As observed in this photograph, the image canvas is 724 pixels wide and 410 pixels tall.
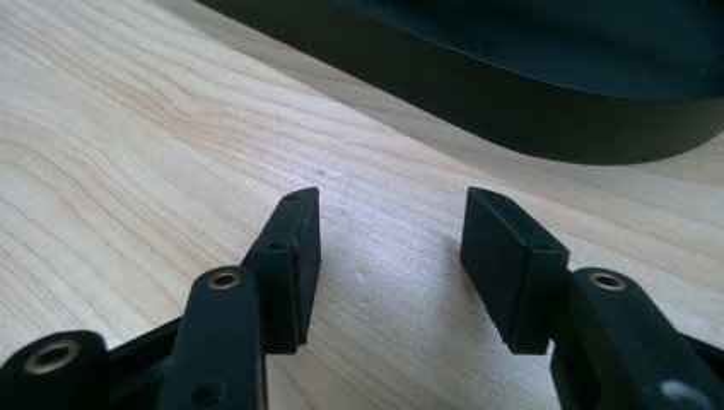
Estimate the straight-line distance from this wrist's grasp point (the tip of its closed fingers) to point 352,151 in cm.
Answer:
3.3

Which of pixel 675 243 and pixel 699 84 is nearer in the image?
pixel 675 243

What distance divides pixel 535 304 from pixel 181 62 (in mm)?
159

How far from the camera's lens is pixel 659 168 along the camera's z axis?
12.5 cm

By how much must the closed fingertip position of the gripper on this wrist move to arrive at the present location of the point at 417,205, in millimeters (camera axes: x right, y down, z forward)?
(9, -6, 7)

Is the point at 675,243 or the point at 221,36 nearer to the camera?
the point at 675,243

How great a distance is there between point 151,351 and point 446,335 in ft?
0.23

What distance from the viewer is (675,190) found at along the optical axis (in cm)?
12.0

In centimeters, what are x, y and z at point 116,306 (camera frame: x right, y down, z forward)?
(-6.9, 2.9, 10.4)

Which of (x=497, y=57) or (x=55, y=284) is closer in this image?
(x=55, y=284)

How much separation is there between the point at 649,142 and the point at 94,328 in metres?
0.17

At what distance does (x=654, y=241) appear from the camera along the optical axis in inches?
4.38

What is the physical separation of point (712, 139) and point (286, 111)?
15.3cm

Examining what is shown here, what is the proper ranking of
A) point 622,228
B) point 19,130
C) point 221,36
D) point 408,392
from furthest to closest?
1. point 221,36
2. point 19,130
3. point 622,228
4. point 408,392

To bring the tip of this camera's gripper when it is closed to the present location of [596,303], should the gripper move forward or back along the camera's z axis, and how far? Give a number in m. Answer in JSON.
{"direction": "back", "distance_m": 0.053}

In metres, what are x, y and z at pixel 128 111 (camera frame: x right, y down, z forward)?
(-0.089, -0.036, 0.141)

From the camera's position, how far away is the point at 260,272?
0.229 ft

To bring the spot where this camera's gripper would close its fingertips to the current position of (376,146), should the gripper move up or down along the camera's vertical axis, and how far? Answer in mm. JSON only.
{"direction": "up", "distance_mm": 27}

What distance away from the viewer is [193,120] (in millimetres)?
139

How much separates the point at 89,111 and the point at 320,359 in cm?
12.9

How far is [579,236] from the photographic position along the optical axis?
11.3 cm

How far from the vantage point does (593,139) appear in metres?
0.11

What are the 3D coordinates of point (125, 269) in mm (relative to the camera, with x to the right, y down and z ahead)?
(-70, 19, 109)

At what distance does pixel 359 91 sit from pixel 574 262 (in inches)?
3.75

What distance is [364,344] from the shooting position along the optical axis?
0.10 metres

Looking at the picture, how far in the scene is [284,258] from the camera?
69mm

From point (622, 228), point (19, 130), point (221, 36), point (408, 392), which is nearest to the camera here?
point (408, 392)
